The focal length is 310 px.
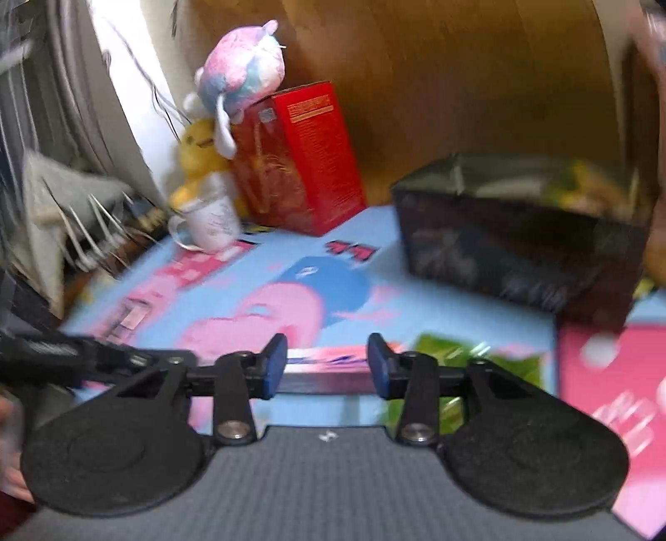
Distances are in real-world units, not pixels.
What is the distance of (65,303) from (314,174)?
0.698 meters

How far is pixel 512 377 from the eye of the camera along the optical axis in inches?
2.91

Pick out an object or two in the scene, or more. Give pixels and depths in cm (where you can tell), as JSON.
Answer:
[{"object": "red box", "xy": [304, 158], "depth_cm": 37.7}, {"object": "dark open box", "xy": [520, 237], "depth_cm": 17.4}, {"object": "green snack bag", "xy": [470, 354]}]

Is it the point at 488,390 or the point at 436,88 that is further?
the point at 436,88

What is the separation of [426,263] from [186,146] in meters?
0.479

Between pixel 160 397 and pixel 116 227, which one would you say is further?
pixel 116 227

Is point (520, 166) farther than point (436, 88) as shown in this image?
No

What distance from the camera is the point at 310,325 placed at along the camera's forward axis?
261 mm

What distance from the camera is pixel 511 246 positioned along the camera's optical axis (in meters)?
0.183

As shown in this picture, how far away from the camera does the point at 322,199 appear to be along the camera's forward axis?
407mm

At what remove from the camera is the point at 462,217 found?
20.6 cm

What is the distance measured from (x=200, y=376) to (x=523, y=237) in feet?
0.643

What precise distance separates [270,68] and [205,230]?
275 mm

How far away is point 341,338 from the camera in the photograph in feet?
0.773

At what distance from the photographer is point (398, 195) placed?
246 millimetres

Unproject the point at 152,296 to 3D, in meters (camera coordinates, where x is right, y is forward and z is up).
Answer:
(-0.266, 0.426, -0.044)

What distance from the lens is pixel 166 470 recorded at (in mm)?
41

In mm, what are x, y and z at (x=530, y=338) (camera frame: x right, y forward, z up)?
(137, 171, -47)
